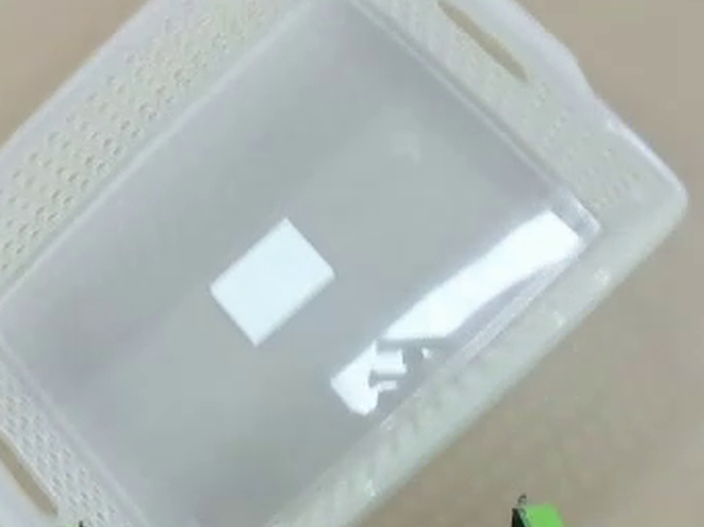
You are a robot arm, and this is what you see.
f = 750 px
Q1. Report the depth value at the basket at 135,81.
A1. Roughly 31.9 cm.

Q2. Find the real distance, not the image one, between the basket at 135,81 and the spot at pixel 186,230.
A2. Roughly 7.8 cm.

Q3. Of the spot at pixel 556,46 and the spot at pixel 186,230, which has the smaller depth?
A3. The spot at pixel 556,46.

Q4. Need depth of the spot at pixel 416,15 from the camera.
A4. Roughly 33.4 cm.

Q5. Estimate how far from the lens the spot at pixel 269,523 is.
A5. Roughly 33.7 cm.

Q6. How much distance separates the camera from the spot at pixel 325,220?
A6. Roughly 35.1 cm.

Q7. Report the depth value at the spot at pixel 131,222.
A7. Roughly 36.0 cm.

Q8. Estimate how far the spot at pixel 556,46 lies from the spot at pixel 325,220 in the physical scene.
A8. Roughly 13.5 cm.

